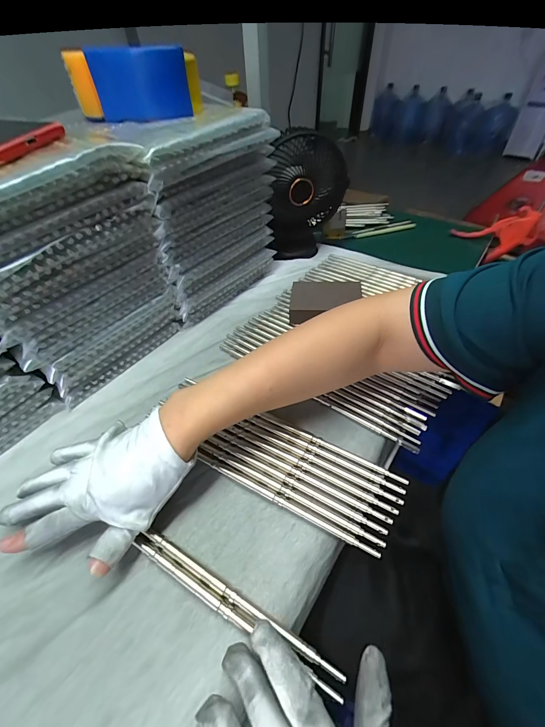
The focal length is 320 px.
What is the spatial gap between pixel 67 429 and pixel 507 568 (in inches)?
16.02

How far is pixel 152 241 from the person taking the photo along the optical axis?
14.71 inches

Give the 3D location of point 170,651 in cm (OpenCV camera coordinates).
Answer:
(-7.0, 19.8, 22.1)

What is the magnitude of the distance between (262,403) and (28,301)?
0.241 m

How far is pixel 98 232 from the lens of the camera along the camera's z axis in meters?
0.312

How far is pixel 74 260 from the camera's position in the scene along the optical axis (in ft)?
1.023

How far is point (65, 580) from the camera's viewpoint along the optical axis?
0.829ft

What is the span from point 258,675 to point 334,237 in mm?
619

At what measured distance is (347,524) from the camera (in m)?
0.265

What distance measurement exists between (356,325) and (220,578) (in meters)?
0.228

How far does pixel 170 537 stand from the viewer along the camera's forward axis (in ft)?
0.896

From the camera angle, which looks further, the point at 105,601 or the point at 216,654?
the point at 105,601

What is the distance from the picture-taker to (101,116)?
0.381m

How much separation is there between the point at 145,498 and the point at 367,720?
0.194 m

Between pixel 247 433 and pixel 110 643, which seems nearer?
pixel 110 643

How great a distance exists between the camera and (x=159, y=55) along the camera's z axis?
336 millimetres

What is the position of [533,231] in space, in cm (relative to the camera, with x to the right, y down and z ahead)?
(41.9, -21.2, 51.6)

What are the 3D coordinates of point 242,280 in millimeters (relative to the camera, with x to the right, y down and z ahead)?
(-48, -131, 509)

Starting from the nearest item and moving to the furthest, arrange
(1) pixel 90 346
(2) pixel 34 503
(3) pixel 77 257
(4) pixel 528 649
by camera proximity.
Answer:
(4) pixel 528 649 → (2) pixel 34 503 → (3) pixel 77 257 → (1) pixel 90 346

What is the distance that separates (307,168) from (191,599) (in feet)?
1.856

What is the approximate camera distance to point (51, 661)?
220mm

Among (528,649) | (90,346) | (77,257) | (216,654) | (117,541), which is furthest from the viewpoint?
(90,346)

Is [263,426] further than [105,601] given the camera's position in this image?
Yes
